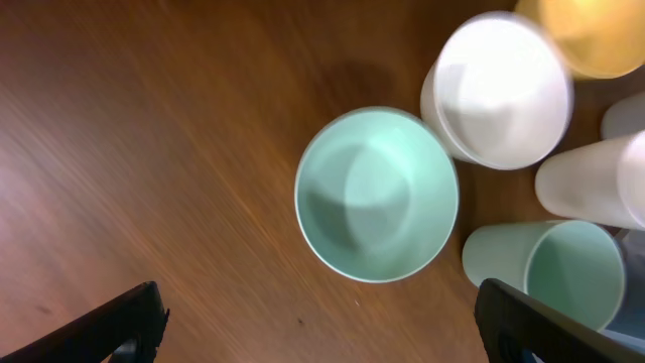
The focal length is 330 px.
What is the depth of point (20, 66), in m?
0.227
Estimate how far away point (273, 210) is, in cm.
25.5
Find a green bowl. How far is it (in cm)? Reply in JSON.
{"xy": [377, 195], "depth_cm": 26.9}
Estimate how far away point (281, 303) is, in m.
0.254
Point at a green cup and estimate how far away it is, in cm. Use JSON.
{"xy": [554, 258], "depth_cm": 24.0}
